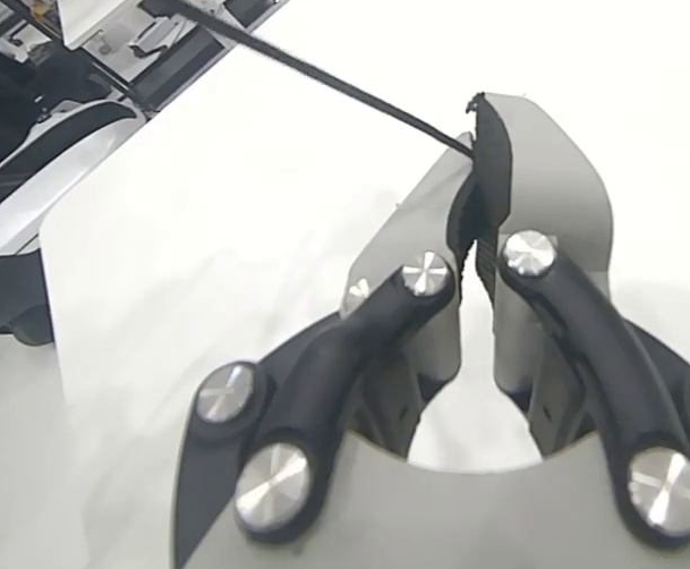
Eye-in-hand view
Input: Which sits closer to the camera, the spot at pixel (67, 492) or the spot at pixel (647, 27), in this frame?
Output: spot at pixel (647, 27)
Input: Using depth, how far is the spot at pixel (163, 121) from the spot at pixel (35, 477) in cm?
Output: 152.6
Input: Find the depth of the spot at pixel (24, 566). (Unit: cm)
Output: 164.2
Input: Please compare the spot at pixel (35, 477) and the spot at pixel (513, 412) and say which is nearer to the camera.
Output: spot at pixel (513, 412)
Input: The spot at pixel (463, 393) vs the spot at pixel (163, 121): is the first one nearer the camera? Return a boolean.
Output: True
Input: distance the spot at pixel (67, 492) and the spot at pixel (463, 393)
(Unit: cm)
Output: 167.9
